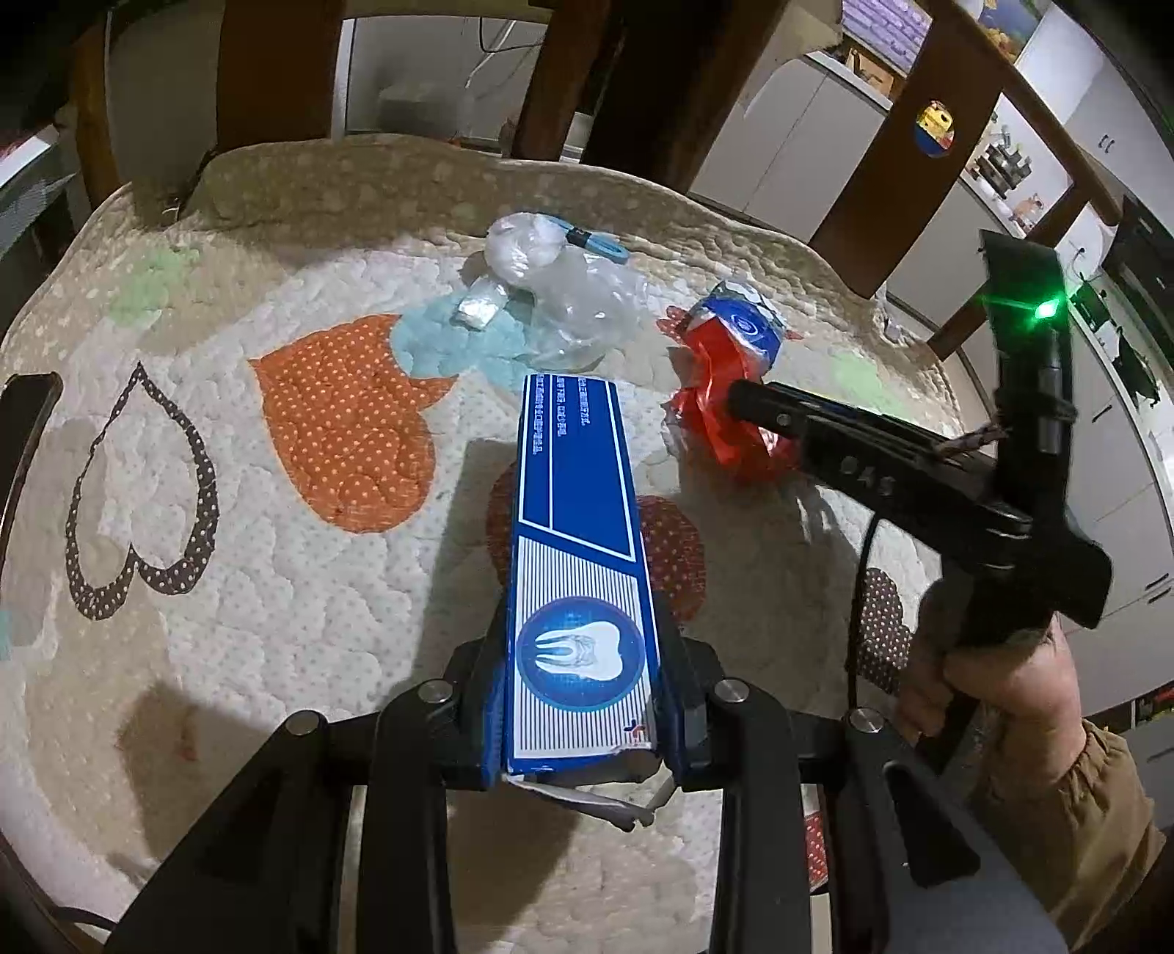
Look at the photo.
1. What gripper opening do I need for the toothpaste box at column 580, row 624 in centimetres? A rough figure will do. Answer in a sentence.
In reality, the toothpaste box at column 580, row 624 is 3 cm wide.
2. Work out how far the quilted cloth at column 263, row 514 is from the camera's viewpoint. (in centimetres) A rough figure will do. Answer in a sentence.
The range from the camera to the quilted cloth at column 263, row 514 is 14 cm.
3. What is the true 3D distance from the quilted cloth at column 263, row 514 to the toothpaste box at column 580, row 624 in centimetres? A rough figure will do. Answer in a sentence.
The direct distance between the quilted cloth at column 263, row 514 and the toothpaste box at column 580, row 624 works out to 14 cm.
